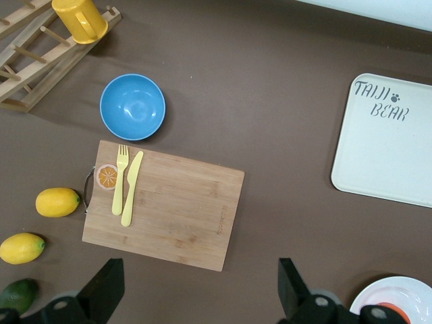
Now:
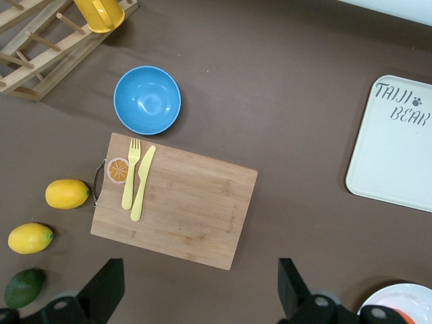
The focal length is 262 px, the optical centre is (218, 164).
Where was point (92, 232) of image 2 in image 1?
[83, 239]
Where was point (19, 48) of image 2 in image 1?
[7, 62]
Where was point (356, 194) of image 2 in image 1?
[342, 190]
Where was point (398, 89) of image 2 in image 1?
[376, 86]
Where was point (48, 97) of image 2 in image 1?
[36, 108]
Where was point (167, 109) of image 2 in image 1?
[153, 114]
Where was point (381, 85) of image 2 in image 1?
[360, 83]
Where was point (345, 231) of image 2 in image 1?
[334, 228]
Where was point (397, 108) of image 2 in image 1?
[377, 104]
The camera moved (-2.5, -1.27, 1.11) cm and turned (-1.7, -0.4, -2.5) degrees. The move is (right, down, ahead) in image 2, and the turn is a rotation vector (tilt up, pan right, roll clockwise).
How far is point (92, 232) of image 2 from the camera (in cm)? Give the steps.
In image 1: (83, 239)
Lens distortion: small
With the camera's turn undone = (83, 239) rotated by (1.7, 0.4, 2.5) degrees = (83, 225)
Shift in x = 83 - 92 = -9 px, too small to triangulate
Estimated depth ≈ 59.1 cm
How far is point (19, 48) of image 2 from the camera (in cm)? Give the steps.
In image 1: (7, 62)
Lens distortion: small
With the camera's turn undone = (7, 62) rotated by (1.7, 0.4, 2.5) degrees = (12, 44)
Shift in x = 12 - 19 = -7 px, too small to triangulate
Estimated depth ≈ 54.8 cm
